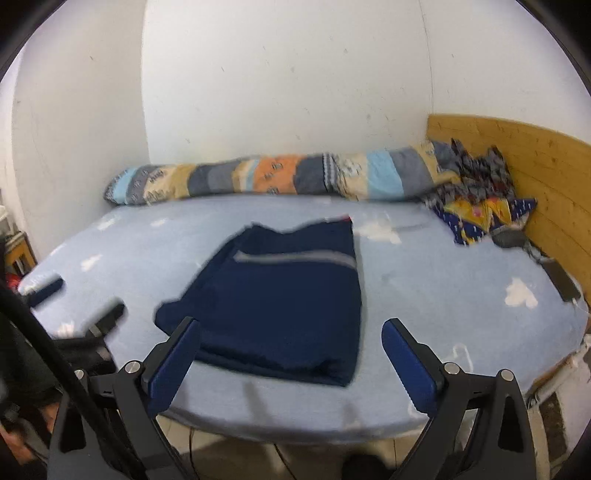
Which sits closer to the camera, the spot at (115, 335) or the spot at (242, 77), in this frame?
The spot at (115, 335).
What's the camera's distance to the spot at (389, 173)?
~753 millimetres.
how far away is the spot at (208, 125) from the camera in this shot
~1226 millimetres.
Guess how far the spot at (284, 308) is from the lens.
~306 millimetres.
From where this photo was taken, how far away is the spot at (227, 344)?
~262 millimetres.
